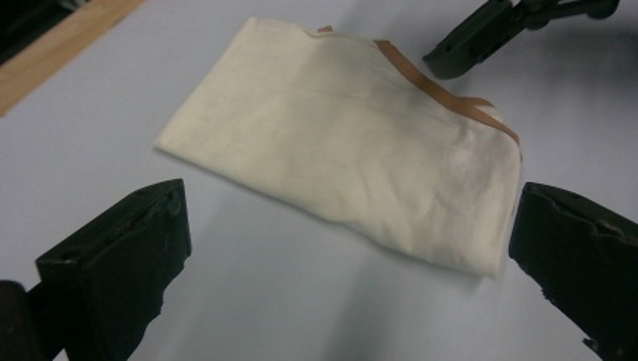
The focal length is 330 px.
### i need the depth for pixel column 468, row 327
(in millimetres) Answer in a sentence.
Judging by eye, pixel column 468, row 327 is 163 mm from the camera.

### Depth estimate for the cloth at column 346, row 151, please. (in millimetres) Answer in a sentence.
The range from the camera to the cloth at column 346, row 151 is 209 mm.

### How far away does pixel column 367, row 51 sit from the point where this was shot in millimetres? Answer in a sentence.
The photo places pixel column 367, row 51 at a depth of 249 mm.

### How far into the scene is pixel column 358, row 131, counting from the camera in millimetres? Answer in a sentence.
Along the camera's viewing axis, pixel column 358, row 131 is 216 mm out.

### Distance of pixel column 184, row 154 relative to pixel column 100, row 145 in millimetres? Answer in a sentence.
As the crow flies, pixel column 100, row 145 to pixel column 184, row 154 is 72 mm.

